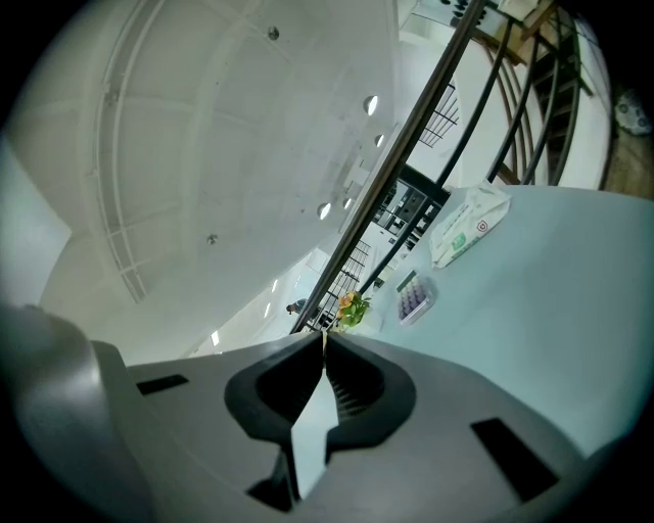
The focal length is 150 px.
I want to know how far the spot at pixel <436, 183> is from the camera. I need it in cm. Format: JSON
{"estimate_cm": 50.4}
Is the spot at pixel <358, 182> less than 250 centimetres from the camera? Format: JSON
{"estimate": false}
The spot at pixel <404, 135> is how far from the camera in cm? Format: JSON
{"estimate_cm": 46.2}
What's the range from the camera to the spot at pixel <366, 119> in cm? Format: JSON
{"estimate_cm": 416.5}
